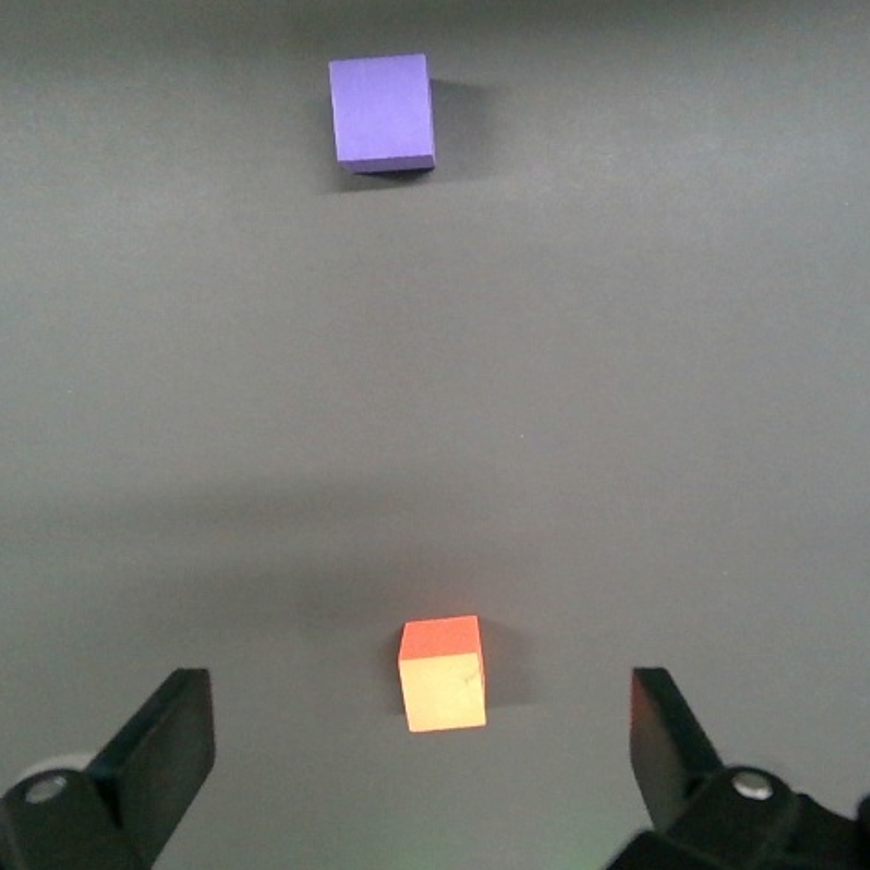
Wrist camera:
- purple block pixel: (384, 111)
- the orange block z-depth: 53.1 cm.
